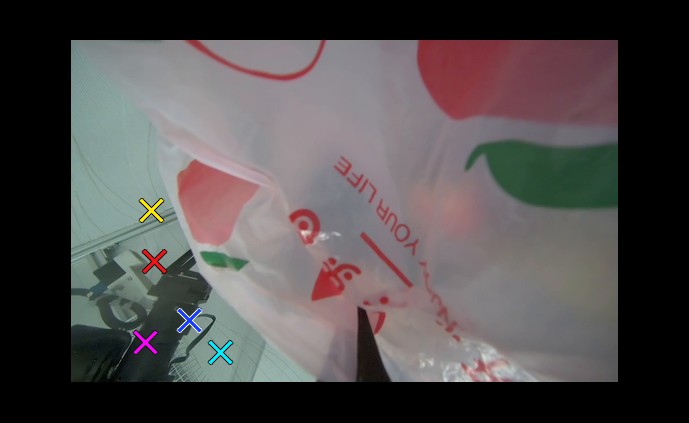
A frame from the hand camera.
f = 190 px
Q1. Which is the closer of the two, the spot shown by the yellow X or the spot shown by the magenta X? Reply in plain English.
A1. Of the spot shown by the magenta X and the spot shown by the yellow X, the one nearer the lens is the spot shown by the magenta X.

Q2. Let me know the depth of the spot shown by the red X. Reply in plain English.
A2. Judging by eye, the spot shown by the red X is 23.5 in from the camera.

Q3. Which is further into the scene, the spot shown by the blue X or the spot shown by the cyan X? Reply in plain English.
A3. Between the spot shown by the blue X and the spot shown by the cyan X, the one lying at greater depth is the spot shown by the cyan X.

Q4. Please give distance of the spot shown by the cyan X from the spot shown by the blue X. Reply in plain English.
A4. Going straight from the spot shown by the cyan X to the spot shown by the blue X covers 13.8 in.

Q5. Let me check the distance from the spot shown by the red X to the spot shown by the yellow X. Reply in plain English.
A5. Taking depth into account, the spot shown by the red X and the spot shown by the yellow X are 6.0 in apart.

